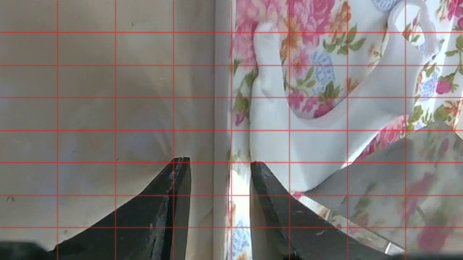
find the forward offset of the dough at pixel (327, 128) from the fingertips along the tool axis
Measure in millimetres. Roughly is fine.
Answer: ~40 mm.
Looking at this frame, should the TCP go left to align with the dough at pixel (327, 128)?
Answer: No.
